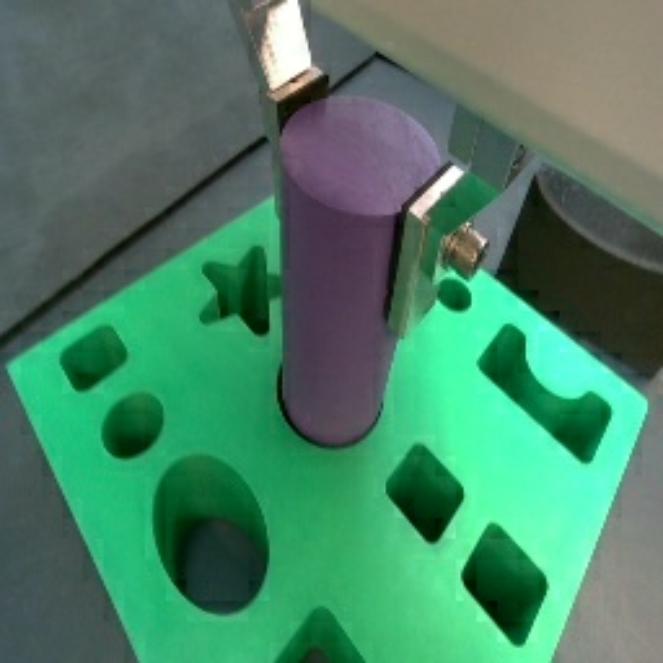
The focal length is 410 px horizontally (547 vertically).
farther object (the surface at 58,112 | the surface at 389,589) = the surface at 58,112
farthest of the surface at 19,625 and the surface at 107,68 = the surface at 107,68
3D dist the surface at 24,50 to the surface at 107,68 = 52 millimeters
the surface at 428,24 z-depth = 69 millimeters
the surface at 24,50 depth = 274 millimeters
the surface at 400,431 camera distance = 190 millimeters
